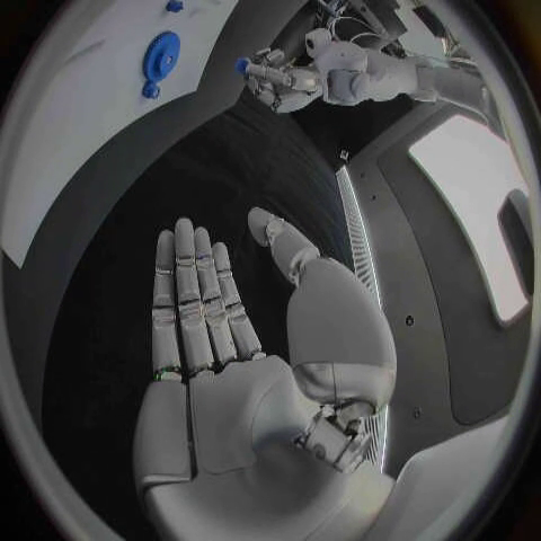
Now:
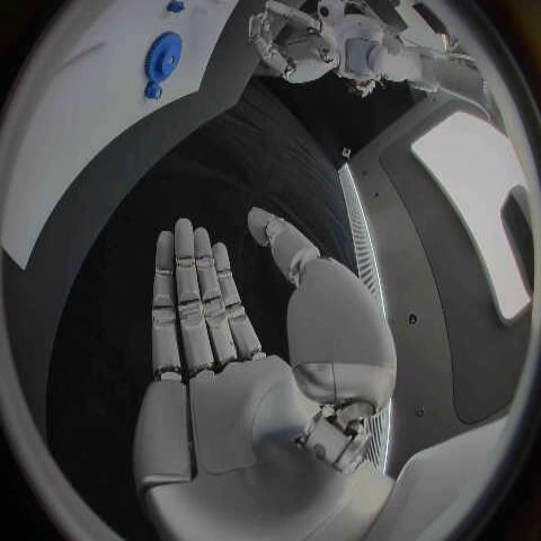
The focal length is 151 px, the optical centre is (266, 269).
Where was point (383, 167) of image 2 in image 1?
[381, 169]
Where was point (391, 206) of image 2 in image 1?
[388, 208]
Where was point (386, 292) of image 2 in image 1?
[382, 293]
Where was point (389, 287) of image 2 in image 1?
[386, 289]
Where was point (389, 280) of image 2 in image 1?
[386, 281]
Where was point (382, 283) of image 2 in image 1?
[379, 284]
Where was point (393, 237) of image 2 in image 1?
[390, 238]
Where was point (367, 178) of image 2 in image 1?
[365, 180]
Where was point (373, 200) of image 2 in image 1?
[370, 202]
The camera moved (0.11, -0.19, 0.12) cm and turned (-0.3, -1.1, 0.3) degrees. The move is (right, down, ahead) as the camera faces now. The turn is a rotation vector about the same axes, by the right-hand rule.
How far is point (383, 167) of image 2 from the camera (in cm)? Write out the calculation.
Same point in image 1: (381, 169)
Lens distortion: too large to triangulate
Depth ≈ 183.8 cm
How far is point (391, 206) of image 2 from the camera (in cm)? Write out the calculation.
Same point in image 1: (388, 208)
Lens distortion: too large to triangulate
Depth ≈ 160.2 cm
